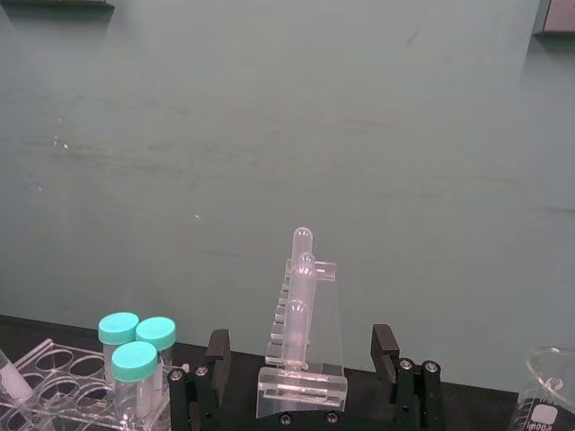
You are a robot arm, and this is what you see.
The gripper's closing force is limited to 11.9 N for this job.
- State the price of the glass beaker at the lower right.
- The photo doesn't show what the beaker cost, so I can't tell.
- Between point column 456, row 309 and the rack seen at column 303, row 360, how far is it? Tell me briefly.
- Straight line: 73.2cm.
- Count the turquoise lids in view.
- There are three turquoise lids.
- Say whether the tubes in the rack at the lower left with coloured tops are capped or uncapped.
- They are capped.
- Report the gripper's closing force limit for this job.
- 11.9 N
